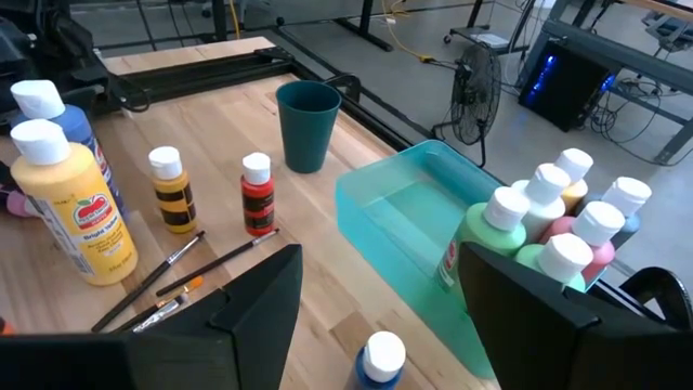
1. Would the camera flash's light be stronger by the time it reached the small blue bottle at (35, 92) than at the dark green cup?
yes
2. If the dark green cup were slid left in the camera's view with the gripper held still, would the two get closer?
no
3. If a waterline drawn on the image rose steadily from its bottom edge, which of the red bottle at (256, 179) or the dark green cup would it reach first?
the red bottle
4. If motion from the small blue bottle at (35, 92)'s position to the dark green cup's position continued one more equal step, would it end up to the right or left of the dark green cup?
right
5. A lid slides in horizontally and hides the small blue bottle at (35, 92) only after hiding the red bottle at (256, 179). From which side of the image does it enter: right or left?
right
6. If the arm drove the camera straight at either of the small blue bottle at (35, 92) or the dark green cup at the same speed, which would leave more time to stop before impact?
the dark green cup
